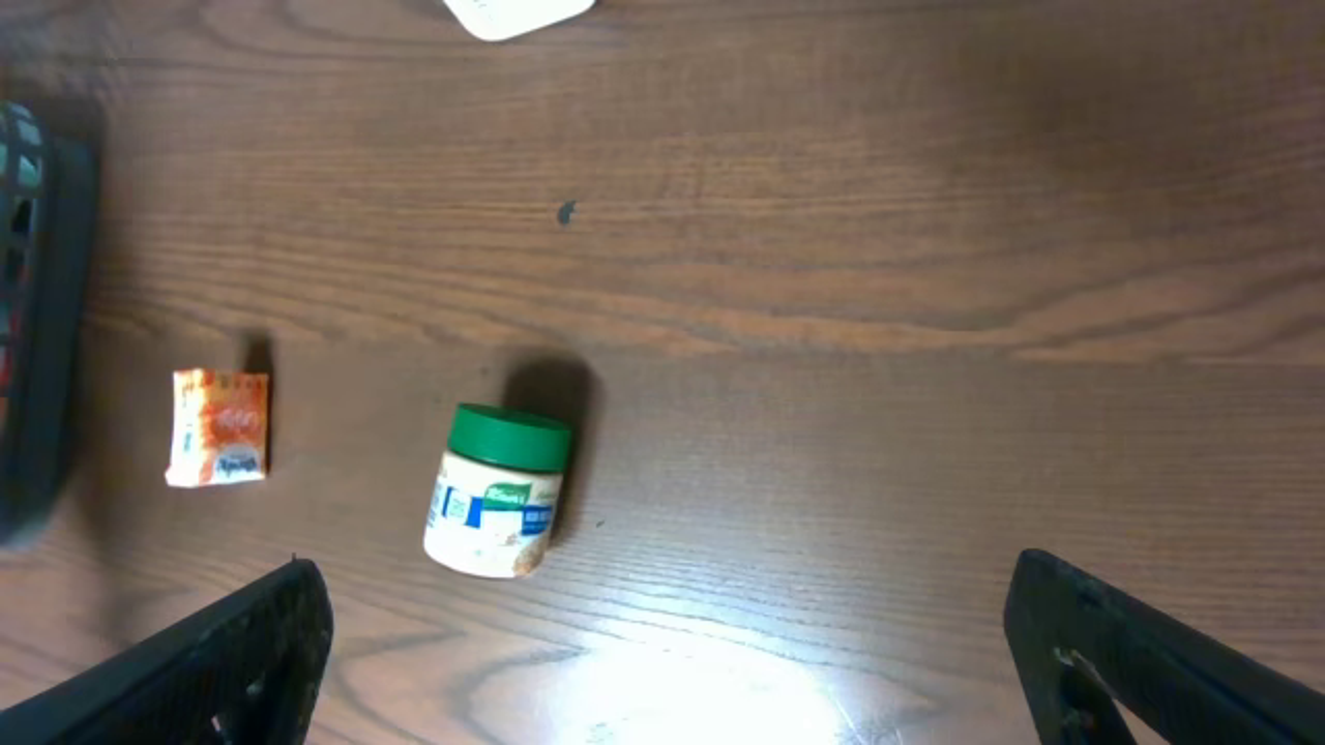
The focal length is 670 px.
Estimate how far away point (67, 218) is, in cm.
50.6
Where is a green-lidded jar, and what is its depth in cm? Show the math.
Pixel: (508, 445)
Endpoints: (438, 479), (553, 506)
Span in the image = sqrt((553 - 438)^2 + (506 - 479)^2) = 118 px
Actual span ≈ 6.2 cm
Depth = focal length * actual span / span in the image = 670 * 6.2 / 118 = 35.2 cm
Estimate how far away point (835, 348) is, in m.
0.367
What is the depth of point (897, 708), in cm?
34.6
